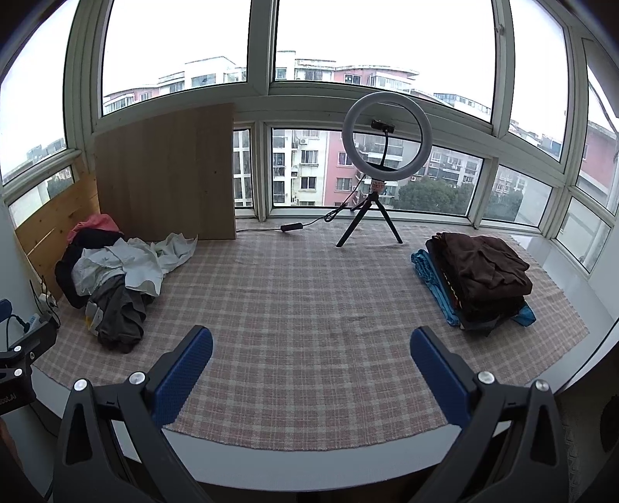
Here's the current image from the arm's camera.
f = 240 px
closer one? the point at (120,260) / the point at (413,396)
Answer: point at (413,396)
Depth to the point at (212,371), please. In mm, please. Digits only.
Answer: 362
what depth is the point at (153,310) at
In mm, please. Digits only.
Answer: 454
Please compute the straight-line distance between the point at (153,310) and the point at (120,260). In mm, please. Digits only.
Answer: 160
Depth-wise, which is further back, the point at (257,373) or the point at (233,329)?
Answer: point at (233,329)
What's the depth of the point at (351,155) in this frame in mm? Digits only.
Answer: 576
